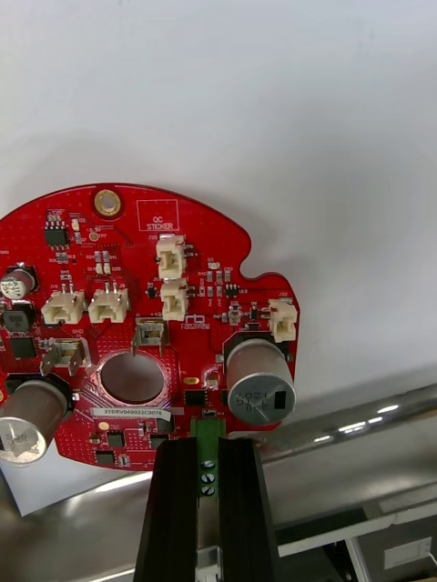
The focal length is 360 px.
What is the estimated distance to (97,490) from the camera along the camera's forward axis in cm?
13.3

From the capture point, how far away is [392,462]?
123 millimetres

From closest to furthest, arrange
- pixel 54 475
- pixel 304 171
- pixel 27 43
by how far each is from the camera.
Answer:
pixel 27 43 → pixel 304 171 → pixel 54 475

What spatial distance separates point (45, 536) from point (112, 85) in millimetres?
144

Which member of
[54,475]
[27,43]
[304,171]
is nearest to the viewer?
[27,43]

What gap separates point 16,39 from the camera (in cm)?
8.0

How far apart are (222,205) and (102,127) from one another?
0.037 metres

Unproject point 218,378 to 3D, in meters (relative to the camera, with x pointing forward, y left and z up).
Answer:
(0.105, -0.003, -0.028)

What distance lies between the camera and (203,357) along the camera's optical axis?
102mm

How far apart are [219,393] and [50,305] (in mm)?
54

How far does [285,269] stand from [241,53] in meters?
0.060

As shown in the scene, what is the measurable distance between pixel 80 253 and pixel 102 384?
40 mm

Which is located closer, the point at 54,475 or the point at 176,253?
the point at 176,253

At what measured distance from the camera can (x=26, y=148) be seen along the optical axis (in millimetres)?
89

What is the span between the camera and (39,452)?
92 mm

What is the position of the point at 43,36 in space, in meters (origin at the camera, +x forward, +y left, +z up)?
(0.081, 0.038, 0.056)

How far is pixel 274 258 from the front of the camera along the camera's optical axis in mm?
110

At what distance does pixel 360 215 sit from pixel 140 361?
0.258 feet

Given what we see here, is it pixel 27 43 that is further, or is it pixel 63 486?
pixel 63 486

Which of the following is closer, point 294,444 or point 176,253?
point 176,253

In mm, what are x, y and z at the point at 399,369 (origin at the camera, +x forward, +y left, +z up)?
(137, -73, -34)

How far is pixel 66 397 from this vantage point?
4.04 inches

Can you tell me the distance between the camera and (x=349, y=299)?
12.0cm
